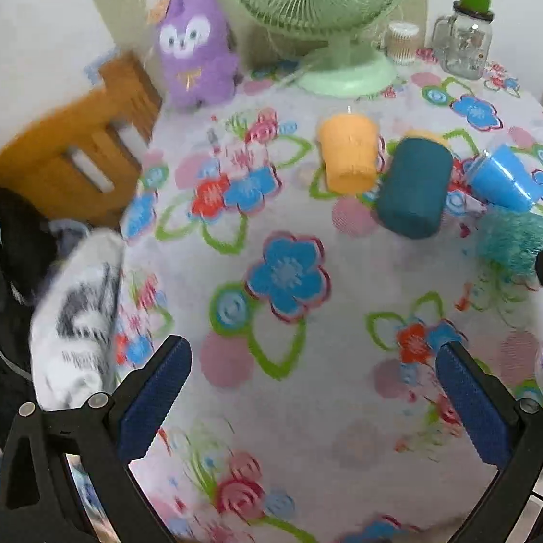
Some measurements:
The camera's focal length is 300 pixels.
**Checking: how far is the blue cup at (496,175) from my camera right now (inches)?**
About 10.2 in.

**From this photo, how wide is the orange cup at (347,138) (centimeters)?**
Probably around 6.0 cm.

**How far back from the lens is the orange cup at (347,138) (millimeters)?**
It's about 290 mm away.

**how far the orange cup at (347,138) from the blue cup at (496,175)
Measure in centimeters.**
Roughly 16.4 cm in a straight line.

